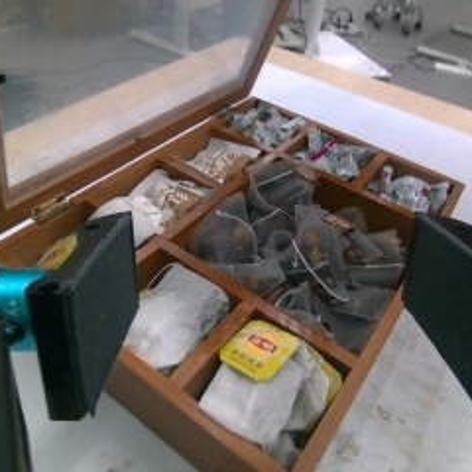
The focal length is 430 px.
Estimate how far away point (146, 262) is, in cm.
23.1
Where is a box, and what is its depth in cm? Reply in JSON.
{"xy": [52, 140], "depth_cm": 21.9}
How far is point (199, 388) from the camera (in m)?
0.19
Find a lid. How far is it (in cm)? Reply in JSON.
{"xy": [75, 79], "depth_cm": 20.3}
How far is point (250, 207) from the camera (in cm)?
29.0
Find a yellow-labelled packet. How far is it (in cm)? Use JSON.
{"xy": [258, 349], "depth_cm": 19.6}
